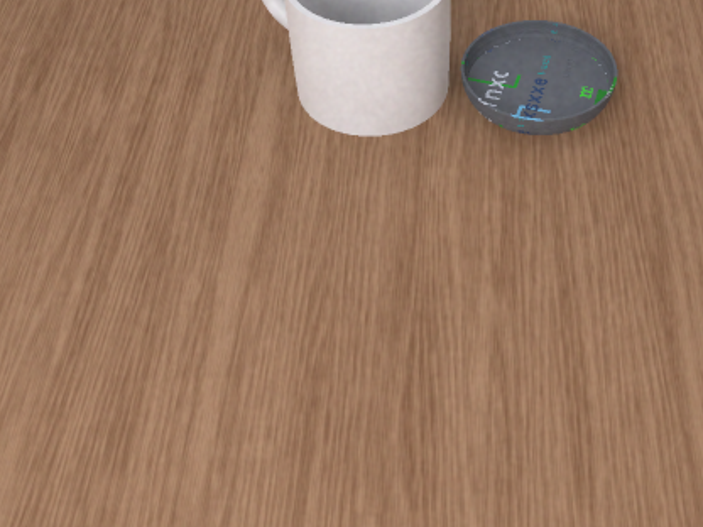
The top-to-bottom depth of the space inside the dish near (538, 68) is 0.9 centimetres.
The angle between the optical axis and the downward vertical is 41°.
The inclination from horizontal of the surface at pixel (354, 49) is 90°.
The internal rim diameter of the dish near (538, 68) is 7.1 centimetres.
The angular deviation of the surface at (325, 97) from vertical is 1°.
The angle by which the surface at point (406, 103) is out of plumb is 1°.
